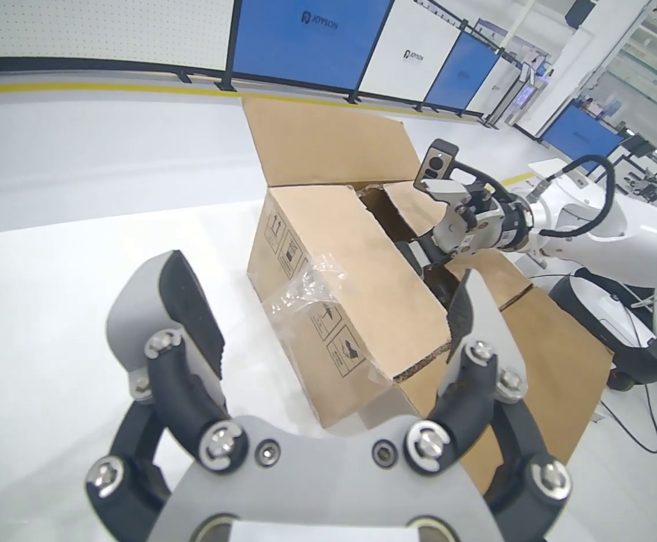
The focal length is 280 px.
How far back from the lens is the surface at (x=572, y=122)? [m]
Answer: About 5.51 m
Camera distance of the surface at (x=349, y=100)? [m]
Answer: About 2.90 m
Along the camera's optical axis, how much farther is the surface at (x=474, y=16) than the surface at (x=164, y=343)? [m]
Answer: About 4.78 m
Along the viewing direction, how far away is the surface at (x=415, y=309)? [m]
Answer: About 0.26 m
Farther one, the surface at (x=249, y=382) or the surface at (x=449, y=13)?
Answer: The surface at (x=449, y=13)
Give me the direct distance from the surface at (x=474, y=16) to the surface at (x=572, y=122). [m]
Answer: About 3.06 m
